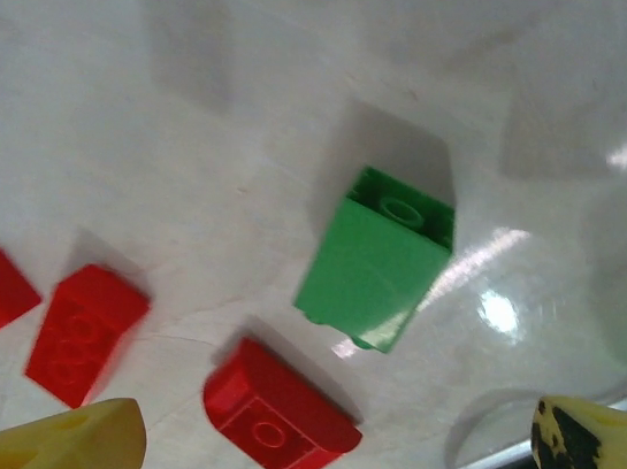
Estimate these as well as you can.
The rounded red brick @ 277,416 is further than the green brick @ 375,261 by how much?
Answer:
5.2 cm.
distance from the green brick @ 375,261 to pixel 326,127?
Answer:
4.7 cm.
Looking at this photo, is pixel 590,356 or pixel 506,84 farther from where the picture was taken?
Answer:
Pixel 590,356.
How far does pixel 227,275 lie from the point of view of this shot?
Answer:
17.6 cm.
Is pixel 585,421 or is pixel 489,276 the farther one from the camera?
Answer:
Pixel 489,276.
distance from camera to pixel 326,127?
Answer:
14.1 cm.
